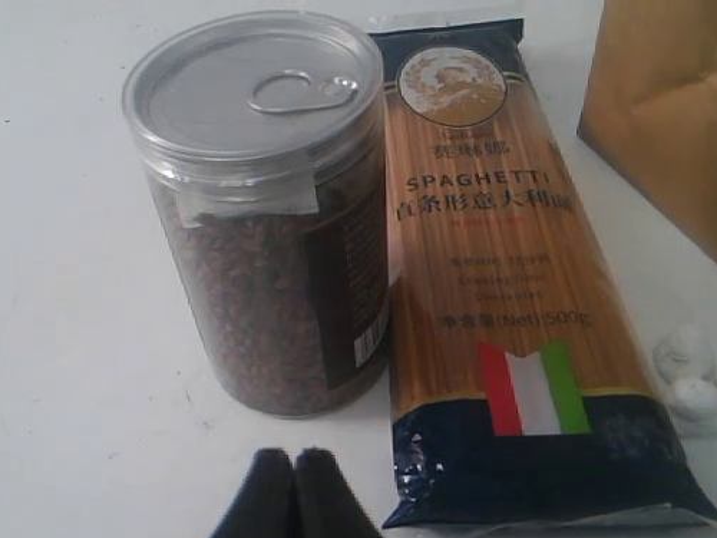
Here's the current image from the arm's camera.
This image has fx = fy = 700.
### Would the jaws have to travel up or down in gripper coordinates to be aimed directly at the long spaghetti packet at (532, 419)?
Down.

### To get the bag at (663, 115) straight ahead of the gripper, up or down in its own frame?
Up.

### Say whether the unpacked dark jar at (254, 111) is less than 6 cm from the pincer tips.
No.

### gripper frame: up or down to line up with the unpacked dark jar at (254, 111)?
Up.

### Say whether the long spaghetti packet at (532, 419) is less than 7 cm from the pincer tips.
No.

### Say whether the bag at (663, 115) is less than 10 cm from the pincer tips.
No.

